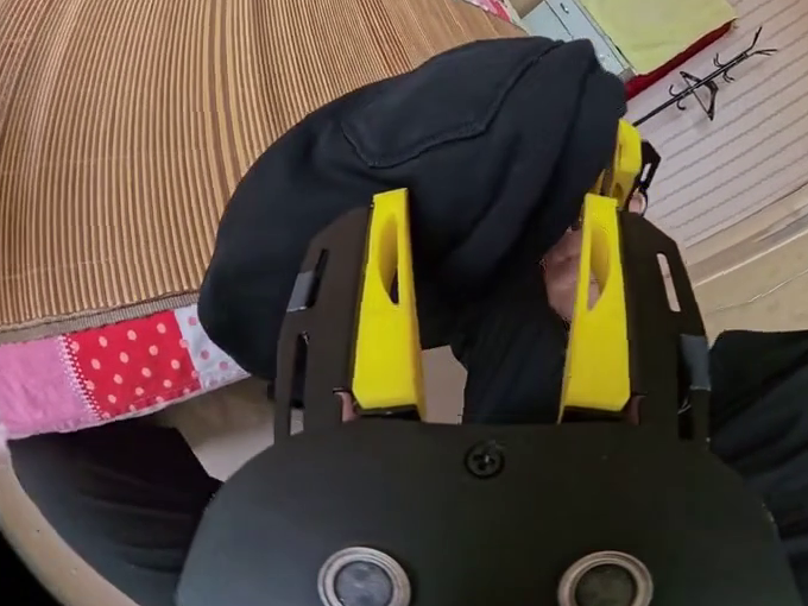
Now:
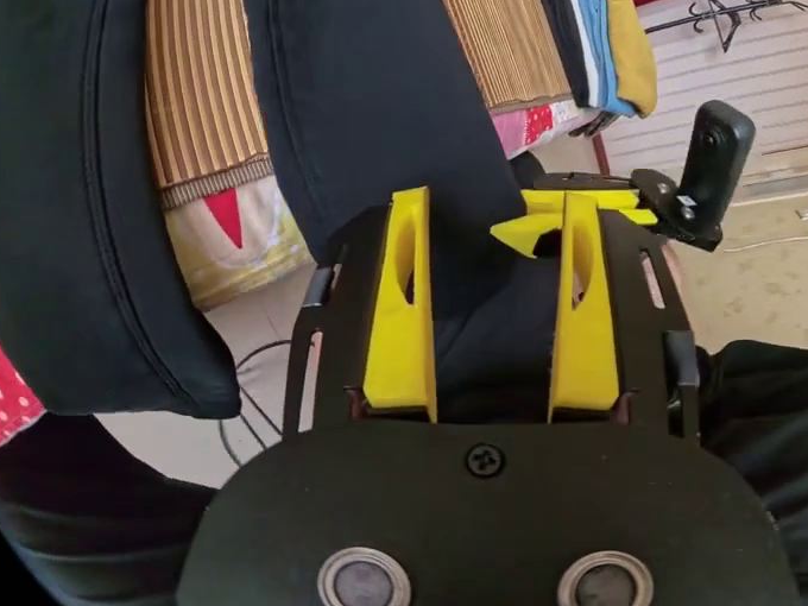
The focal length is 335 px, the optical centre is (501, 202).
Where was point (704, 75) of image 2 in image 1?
[700, 147]
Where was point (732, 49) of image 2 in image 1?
[717, 115]
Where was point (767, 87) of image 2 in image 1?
[760, 138]
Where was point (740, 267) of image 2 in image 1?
[769, 309]
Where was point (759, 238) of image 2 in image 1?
[783, 277]
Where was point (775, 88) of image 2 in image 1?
[767, 136]
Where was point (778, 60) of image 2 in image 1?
[762, 109]
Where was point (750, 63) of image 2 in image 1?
[738, 122]
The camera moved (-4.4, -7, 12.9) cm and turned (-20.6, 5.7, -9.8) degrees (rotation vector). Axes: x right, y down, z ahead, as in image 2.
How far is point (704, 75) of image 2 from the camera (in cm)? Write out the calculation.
In image 1: (700, 147)
Lens distortion: too large to triangulate
Depth by eye ≈ 205.3 cm
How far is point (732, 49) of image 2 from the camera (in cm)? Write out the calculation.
In image 1: (717, 115)
Lens distortion: too large to triangulate
Depth by eye ≈ 188.3 cm
